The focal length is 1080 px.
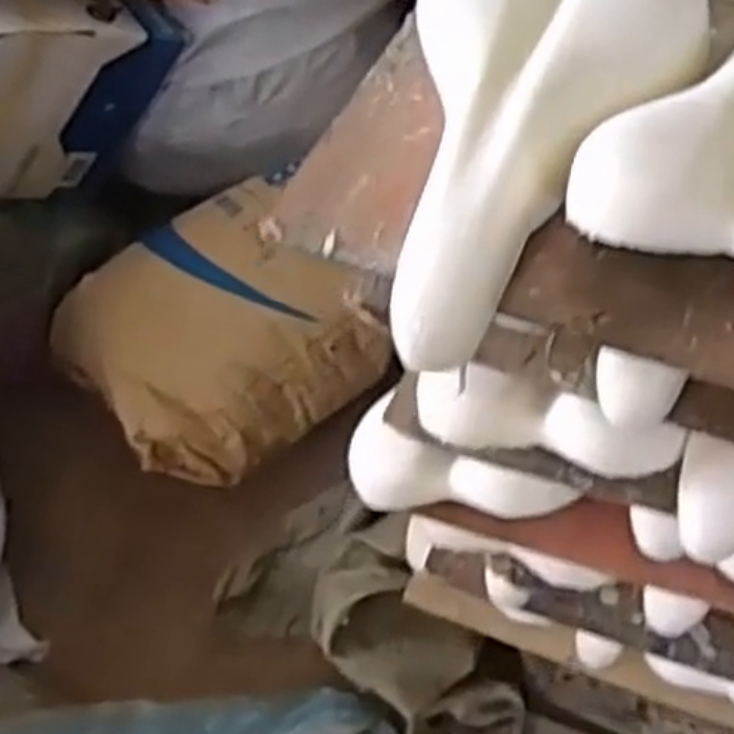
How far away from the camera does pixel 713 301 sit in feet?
1.687

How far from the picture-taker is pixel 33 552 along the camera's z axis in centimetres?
160.1

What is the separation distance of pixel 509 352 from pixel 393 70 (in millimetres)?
182

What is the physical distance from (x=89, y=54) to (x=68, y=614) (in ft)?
2.406

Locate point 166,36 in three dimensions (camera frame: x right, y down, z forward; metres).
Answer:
(-0.271, -0.461, 1.529)

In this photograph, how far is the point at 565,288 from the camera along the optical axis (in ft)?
1.764

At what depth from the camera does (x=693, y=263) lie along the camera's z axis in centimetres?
52.8

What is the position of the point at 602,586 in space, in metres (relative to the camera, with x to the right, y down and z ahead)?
(0.171, 0.157, 0.772)

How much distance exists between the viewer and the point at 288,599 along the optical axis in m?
1.454

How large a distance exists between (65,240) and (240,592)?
603 mm

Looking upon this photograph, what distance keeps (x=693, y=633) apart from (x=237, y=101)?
106.3cm

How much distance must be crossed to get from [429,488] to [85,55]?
981mm

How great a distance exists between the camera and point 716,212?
453mm

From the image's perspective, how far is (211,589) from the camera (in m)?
1.440

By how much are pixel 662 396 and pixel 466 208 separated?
5.91 inches

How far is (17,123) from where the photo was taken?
58.54 inches

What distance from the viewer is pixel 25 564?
5.265 feet

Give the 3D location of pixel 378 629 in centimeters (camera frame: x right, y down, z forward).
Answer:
(1.9, 27.8, 119.6)
